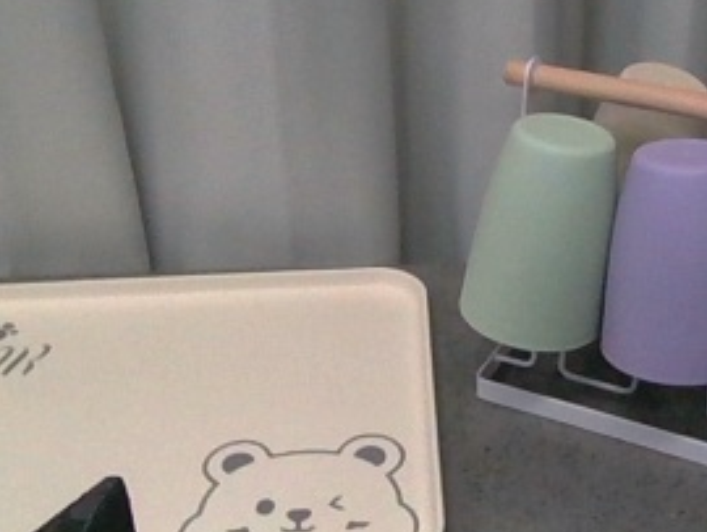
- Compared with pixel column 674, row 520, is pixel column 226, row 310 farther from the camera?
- Yes
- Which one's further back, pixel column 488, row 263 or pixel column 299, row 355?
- Pixel column 299, row 355 is further away.
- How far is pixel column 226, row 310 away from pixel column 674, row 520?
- 32.1 centimeters or so.
